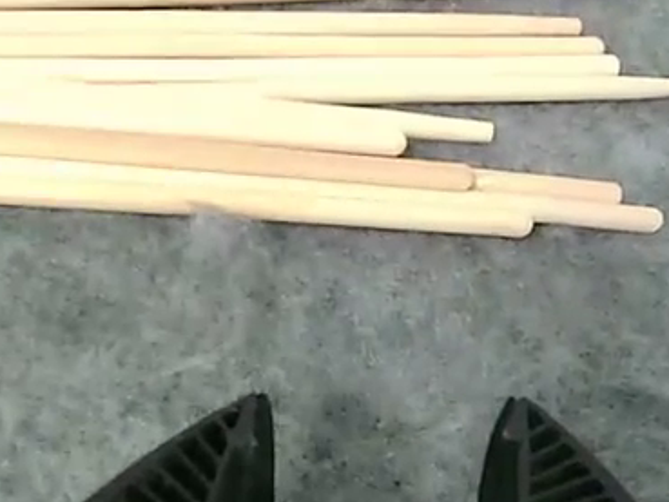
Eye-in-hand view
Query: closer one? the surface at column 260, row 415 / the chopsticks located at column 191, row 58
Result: The surface at column 260, row 415
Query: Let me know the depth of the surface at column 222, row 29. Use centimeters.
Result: 18 cm
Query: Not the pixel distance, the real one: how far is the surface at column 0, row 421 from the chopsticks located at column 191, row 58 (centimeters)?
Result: 9 cm
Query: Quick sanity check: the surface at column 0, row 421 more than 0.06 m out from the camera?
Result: Yes
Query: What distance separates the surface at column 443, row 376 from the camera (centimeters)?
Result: 16 cm
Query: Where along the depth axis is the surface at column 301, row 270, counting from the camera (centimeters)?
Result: 16 cm
